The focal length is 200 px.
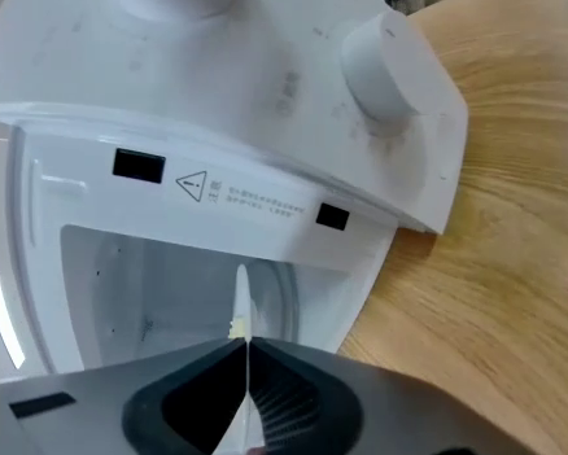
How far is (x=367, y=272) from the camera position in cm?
16.4

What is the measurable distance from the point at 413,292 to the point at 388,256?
0.038 m

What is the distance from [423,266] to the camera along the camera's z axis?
0.459 ft

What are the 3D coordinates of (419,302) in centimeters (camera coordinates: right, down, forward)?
(10.7, 5.5, 13.3)

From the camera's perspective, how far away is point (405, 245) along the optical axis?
6.19 inches

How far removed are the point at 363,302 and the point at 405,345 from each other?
54 millimetres

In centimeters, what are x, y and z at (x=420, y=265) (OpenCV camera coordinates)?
(11.0, 2.7, 14.2)

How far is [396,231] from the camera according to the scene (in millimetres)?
165

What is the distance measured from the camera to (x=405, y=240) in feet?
0.519

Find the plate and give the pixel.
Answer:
(240, 300)

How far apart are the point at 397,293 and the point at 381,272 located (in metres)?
0.024

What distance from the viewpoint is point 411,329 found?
0.431 feet

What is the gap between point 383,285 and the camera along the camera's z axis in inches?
6.47

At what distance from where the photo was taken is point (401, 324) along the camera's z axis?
0.140 m
